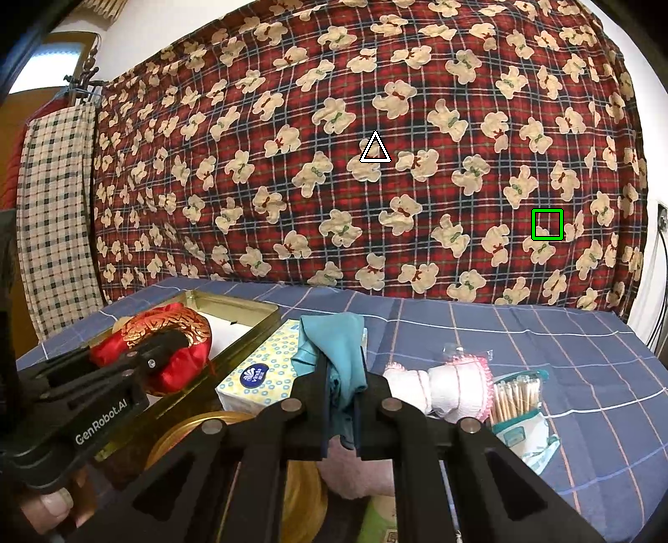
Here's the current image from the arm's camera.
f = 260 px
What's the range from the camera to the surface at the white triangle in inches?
Around 15.0 in.
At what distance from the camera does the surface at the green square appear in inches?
Around 13.7 in.
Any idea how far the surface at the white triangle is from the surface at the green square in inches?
Around 13.8 in.
